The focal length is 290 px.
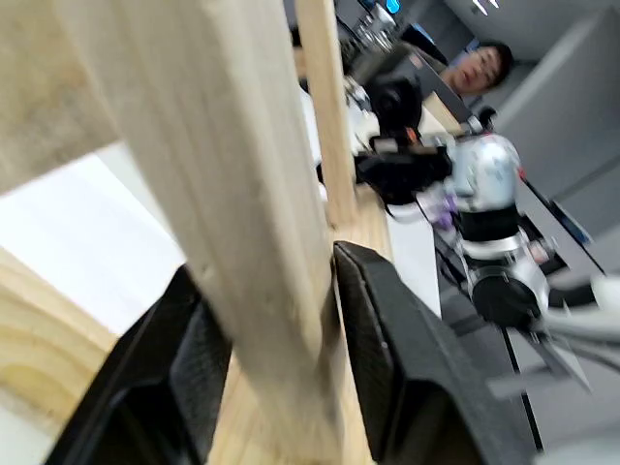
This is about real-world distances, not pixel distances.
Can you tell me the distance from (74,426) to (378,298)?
6.0 centimetres

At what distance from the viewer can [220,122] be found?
0.159 ft

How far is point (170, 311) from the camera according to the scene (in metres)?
0.063

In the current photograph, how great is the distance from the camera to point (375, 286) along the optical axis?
0.215 feet

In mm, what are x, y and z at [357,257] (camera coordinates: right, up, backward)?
(14, -4, -77)

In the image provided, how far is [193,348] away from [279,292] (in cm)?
2.1

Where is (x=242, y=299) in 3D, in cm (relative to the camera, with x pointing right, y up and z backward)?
(-1.3, -1.2, -6.3)

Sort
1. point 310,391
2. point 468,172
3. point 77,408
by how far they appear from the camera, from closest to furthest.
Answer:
point 77,408 → point 310,391 → point 468,172

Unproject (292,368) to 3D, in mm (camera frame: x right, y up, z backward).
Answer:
(-3, -32, -74)

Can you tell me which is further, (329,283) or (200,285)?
(329,283)

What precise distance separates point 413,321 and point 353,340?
0.019 m

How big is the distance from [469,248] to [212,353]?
41.7cm

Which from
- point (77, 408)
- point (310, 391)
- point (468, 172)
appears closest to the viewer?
point (77, 408)

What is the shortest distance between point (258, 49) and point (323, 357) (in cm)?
7.1

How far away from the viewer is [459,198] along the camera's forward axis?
1.175ft

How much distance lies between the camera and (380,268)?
71mm

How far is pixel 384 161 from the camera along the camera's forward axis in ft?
1.067

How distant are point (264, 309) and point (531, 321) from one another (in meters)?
0.463

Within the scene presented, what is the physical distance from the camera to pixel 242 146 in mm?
50

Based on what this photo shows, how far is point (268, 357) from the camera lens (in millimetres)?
73

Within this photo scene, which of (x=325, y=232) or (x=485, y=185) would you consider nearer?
(x=325, y=232)

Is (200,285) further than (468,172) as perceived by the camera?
No

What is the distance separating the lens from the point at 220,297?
0.206ft
